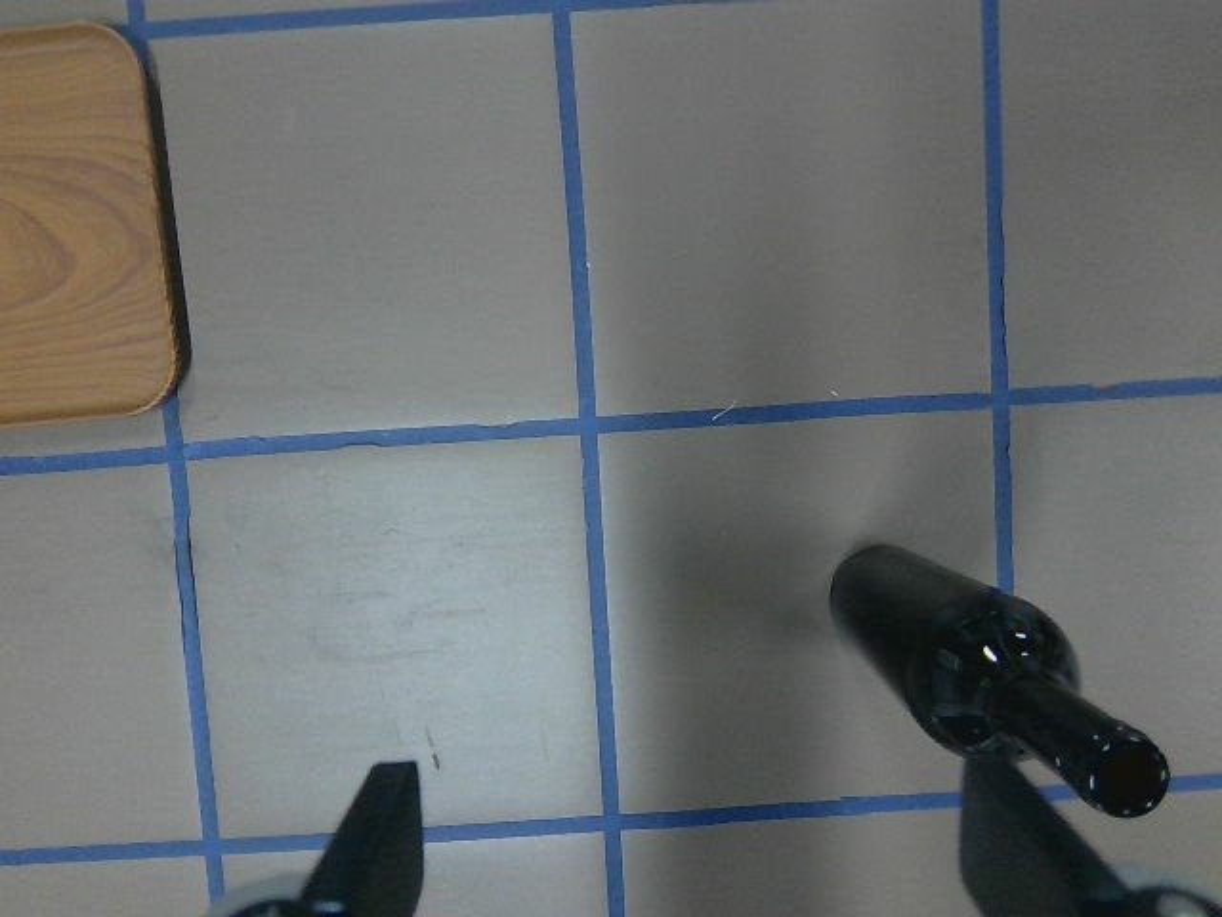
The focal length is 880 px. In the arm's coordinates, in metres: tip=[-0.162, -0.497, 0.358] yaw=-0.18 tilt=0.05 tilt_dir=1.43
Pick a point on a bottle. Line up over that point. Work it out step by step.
Bottle: at (982, 667)
Going straight down, the gripper lands at: (639, 526)
Gap right in the picture ≈ 0.131 m
Gap up in the picture ≈ -0.035 m
Picture right, in the arm's axes = (cos(yaw), sin(yaw)) = (cos(-0.18), sin(-0.18)) = (0.984, -0.179)
Picture up, in the arm's axes = (-sin(yaw), cos(yaw)) = (0.179, 0.984)
Move = gap right × picture right + gap up × picture up = 0.131 × (0.984, -0.179) + (-0.035) × (0.179, 0.984) = (0.123, -0.058) m
Goal = tip + move = (-0.162, -0.497) + (0.123, -0.058) = (-0.039, -0.555) m
Length of the move = √(0.123² + (-0.058)²) = 0.136 m
Lined up before moving (within 0.02 m)? 0.136 ≥ 0.02, so no
